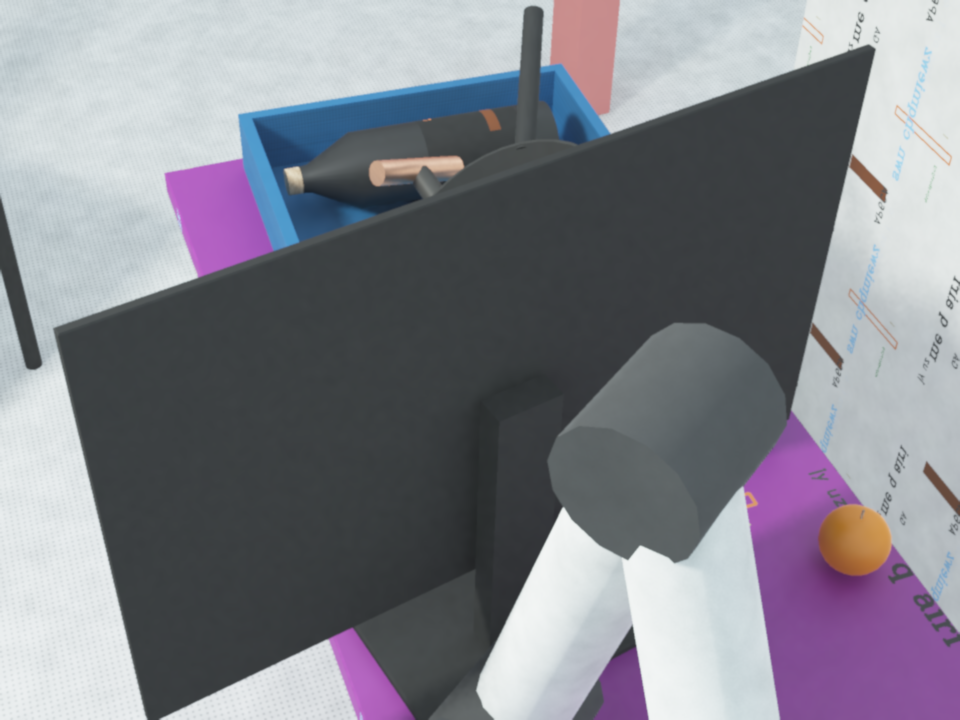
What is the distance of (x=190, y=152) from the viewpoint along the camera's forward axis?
112.51 inches

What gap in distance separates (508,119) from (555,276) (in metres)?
0.683

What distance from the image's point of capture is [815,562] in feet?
4.216

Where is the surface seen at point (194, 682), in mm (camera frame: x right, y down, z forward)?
(-207, 234, 1043)

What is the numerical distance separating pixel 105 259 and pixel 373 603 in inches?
65.04

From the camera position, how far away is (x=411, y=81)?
307.0 cm

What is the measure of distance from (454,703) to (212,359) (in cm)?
30.7

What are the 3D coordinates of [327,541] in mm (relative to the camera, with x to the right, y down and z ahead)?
(-109, 130, 1030)

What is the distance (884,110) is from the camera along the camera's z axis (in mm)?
1786

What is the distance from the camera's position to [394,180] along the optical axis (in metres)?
1.515

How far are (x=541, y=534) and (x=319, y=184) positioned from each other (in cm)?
62.4

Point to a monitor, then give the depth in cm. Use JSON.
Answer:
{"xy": [431, 386], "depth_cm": 99.0}

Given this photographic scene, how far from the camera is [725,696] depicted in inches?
29.57

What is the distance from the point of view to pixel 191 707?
1911 millimetres

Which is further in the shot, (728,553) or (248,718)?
(248,718)

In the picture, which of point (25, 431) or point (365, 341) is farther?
point (25, 431)

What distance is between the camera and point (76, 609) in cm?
202.6

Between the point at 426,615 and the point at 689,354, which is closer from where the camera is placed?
the point at 689,354
